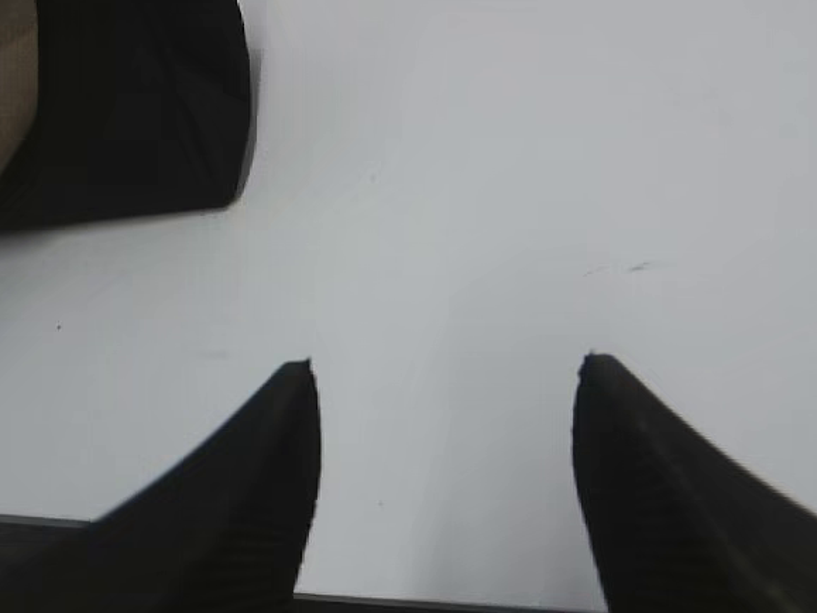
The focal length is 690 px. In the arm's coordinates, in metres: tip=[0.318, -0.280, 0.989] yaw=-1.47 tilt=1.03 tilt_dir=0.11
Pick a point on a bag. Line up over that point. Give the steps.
Bag: at (134, 92)
Where the gripper would land: (455, 611)
Offset right in the picture: about -0.155 m
Offset up in the picture: about 0.228 m
Picture right, in the arm's axes = (cos(yaw), sin(yaw)) = (cos(-1.47), sin(-1.47)) = (0.101, -0.995)
Picture up, in the arm's axes = (-sin(yaw), cos(yaw)) = (0.995, 0.101)
Move = offset right * picture right + offset up * picture up = -0.155 * (0.101, -0.995) + 0.228 * (0.995, 0.101) = (0.211, 0.177) m
Goal = tip + move = (0.318, -0.280) + (0.211, 0.177) = (0.529, -0.103) m
Length of the move = sqrt(0.211^2 + 0.177^2) = 0.275 m
Already lined up (within 0.02 m)? 0.275 >= 0.02, so no
